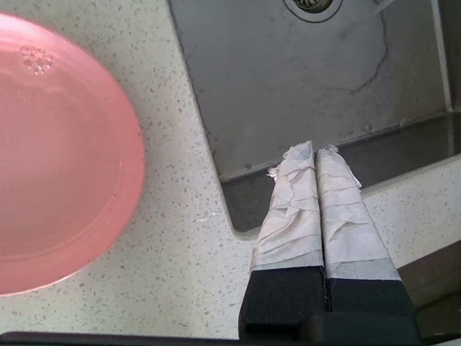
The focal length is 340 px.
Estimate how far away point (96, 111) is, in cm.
26.2
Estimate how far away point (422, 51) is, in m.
0.621
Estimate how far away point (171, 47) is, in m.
0.287
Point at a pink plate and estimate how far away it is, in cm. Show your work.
Position in the image: (26, 150)
Opposite edges: (46, 29), (46, 285)
Size in the image = 285 - 29 = 256 px
True size ≈ 18.4 cm
Depth = focal length × true size / size in the image = 340 × 18.4 / 256 = 24.4 cm
